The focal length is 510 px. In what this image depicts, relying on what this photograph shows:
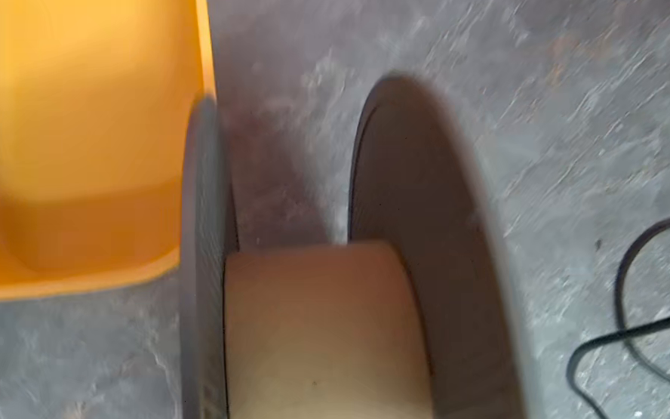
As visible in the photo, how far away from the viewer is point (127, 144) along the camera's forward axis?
0.996 feet

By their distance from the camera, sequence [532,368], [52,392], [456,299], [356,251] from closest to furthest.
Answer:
[532,368]
[456,299]
[356,251]
[52,392]

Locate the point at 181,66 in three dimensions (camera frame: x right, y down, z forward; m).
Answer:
(-0.101, -0.087, 0.318)

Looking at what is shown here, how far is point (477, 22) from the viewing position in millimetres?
352

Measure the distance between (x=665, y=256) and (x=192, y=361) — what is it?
30.9cm

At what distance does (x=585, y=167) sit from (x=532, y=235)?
5.0cm

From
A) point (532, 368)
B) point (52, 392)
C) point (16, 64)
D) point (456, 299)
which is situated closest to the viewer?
point (532, 368)

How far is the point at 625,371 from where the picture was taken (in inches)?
12.36

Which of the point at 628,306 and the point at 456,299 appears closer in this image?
the point at 456,299

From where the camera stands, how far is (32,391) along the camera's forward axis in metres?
0.27

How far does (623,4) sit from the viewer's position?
0.36 metres

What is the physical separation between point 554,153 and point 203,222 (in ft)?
0.88

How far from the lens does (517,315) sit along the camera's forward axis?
0.11 meters

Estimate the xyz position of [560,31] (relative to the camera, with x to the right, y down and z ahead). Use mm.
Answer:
(133, -103, 357)

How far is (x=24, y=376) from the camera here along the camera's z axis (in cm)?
26.8

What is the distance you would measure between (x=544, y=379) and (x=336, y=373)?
0.20m

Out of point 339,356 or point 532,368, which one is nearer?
point 532,368

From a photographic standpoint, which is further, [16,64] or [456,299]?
[16,64]

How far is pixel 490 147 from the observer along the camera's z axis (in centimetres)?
33.4

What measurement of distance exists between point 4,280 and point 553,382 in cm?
29.9

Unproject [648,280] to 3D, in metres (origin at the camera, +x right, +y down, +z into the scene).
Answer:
(0.167, 0.037, 0.327)

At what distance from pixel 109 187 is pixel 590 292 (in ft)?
0.93

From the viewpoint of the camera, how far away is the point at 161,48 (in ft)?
1.05
